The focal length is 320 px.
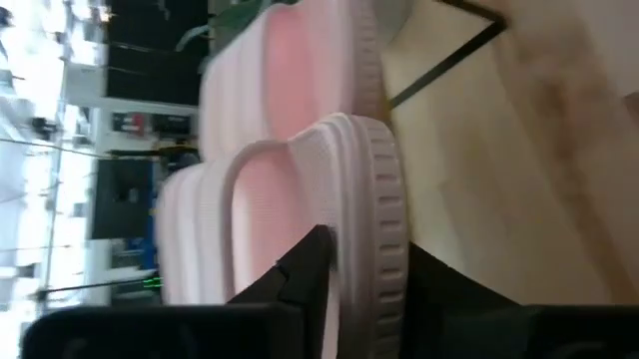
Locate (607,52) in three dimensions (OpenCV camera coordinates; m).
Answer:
(0.172, -0.079, 0.193)

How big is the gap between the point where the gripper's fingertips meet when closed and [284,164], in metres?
0.040

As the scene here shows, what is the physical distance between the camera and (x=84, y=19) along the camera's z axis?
3.810 meters

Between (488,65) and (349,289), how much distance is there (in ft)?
0.840

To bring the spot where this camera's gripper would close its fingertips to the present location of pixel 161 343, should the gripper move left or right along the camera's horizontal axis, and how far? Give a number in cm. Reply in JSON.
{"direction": "left", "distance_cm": 2.8}

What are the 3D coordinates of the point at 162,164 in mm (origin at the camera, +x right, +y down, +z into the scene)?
(-1367, -158, 2746)

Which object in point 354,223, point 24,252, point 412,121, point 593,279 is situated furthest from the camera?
point 24,252

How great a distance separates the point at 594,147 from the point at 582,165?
0.042ft

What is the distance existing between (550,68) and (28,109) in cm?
494.0

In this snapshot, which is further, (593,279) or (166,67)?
(166,67)

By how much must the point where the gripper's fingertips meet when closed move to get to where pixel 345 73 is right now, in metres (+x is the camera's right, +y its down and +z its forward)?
(0.000, -0.067, 0.031)

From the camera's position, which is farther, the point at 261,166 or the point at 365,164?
the point at 261,166

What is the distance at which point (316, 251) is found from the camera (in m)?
0.082

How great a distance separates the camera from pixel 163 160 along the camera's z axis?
271.9 cm

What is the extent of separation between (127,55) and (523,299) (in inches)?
197.81

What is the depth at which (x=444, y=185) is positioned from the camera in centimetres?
30.3

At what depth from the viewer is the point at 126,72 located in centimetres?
415.0

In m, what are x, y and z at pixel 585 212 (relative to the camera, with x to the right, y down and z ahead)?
(0.168, 0.019, 0.204)

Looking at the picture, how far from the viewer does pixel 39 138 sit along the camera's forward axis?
3.698 metres

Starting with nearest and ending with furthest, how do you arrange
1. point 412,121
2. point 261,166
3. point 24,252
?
point 261,166 → point 412,121 → point 24,252

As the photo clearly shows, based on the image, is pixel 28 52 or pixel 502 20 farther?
pixel 28 52

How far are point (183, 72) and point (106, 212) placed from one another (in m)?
2.584

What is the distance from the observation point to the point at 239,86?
0.185 m

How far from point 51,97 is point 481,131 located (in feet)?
16.083

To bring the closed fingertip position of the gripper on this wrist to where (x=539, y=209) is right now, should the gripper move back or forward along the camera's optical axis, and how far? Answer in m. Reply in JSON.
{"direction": "forward", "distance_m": 0.119}

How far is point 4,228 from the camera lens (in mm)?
3387

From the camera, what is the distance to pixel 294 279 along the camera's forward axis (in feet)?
0.222
